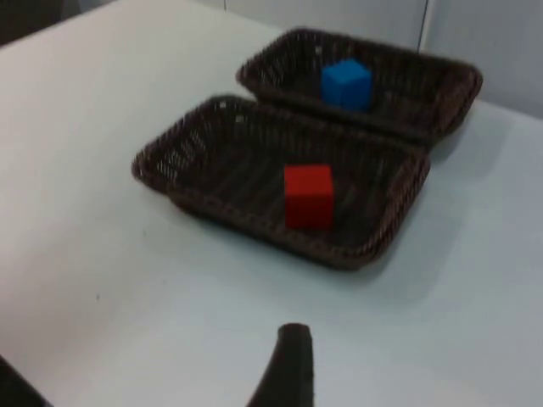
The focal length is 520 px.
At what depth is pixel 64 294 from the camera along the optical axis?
1.689 ft

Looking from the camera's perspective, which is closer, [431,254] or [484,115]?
[431,254]

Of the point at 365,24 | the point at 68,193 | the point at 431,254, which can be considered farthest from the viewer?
the point at 365,24

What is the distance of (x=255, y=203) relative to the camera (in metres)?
0.58

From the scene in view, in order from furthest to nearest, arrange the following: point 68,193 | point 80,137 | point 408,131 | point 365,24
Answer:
point 365,24, point 80,137, point 68,193, point 408,131

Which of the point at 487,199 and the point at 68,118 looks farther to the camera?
the point at 68,118

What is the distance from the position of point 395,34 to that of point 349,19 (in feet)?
0.28

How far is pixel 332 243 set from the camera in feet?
1.75

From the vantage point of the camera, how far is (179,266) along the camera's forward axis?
1.762ft

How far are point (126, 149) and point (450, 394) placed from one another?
487 millimetres

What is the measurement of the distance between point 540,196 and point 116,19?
79.5 cm

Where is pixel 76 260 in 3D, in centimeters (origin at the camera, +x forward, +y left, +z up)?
(54.7, 20.4, -4.5)

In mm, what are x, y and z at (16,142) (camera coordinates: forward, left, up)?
(704, 342, 102)

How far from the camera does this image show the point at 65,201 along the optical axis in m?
0.62

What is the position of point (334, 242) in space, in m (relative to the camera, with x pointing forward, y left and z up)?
(0.537, -0.067, -0.025)

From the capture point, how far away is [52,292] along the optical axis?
51.6 centimetres

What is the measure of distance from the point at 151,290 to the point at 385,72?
0.46 m

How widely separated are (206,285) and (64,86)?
47.4cm

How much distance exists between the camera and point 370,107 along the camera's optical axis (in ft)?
2.36

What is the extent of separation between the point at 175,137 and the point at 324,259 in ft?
0.80

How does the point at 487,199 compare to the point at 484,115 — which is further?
the point at 484,115

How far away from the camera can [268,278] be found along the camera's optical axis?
52.4cm

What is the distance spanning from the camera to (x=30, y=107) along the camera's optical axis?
0.77m
